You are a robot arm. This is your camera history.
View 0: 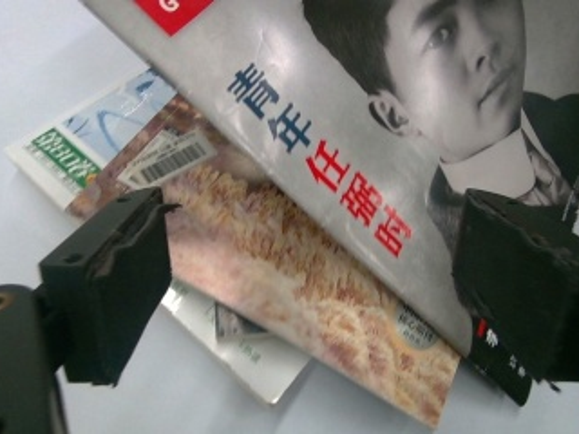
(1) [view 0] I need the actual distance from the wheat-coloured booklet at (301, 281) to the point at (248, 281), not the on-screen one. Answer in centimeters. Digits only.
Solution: 2.3
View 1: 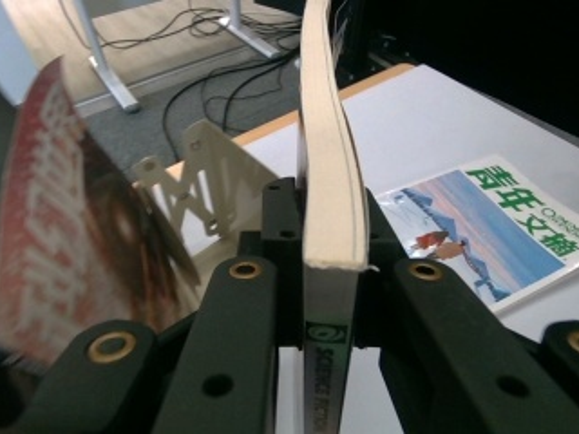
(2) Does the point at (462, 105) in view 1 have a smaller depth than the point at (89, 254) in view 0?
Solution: no
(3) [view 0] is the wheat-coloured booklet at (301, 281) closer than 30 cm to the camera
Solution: yes
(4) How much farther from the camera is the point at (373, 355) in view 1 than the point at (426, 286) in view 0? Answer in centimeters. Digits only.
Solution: 21.7
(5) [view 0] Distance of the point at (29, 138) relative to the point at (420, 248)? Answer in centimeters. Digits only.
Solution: 20.7
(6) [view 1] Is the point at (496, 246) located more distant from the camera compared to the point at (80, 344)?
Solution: yes
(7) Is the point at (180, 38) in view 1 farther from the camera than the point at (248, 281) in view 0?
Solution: yes
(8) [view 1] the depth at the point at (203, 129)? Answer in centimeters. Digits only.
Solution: 34.6
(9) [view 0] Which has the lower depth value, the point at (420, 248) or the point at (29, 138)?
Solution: point at (420, 248)
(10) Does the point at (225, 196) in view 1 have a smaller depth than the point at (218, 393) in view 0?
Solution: no
